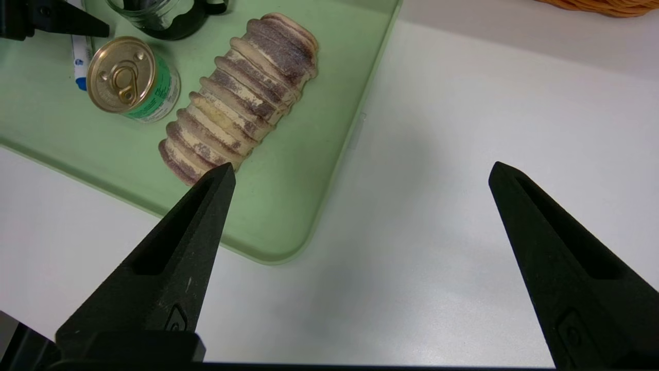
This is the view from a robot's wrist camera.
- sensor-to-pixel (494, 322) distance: 23.5 cm
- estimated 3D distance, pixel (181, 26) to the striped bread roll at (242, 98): 10.5 cm
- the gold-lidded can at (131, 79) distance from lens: 27.5 cm
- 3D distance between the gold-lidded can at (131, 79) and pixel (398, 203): 24.0 cm
